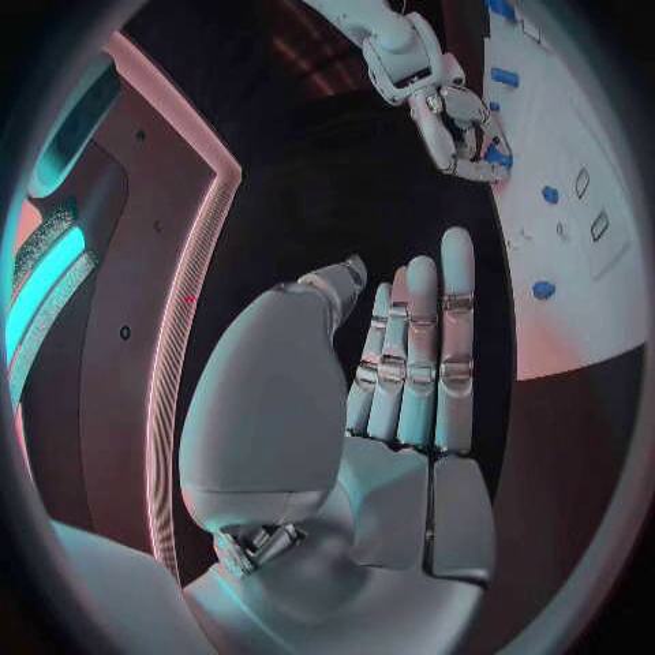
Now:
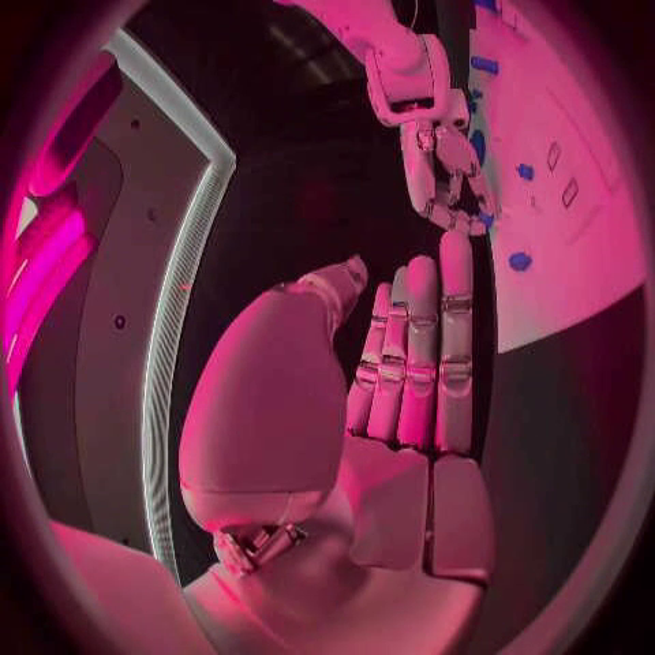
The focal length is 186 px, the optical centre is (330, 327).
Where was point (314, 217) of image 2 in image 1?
[321, 232]
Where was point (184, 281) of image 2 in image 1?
[190, 294]
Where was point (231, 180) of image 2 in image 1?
[237, 194]
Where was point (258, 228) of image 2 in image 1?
[264, 242]
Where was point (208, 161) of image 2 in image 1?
[213, 173]
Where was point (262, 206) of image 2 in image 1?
[268, 220]
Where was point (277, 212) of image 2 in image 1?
[284, 226]
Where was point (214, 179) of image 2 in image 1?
[220, 192]
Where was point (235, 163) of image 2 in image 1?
[241, 176]
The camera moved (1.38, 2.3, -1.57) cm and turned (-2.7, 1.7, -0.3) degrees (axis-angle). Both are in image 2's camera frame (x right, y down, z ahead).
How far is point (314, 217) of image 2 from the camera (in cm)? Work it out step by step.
Match in image 1: (321, 232)
Lens distortion: too large to triangulate
Depth by eye ≈ 82.8 cm
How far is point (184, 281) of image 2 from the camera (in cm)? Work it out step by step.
Match in image 1: (190, 294)
Lens distortion: too large to triangulate
Depth by eye ≈ 111.5 cm
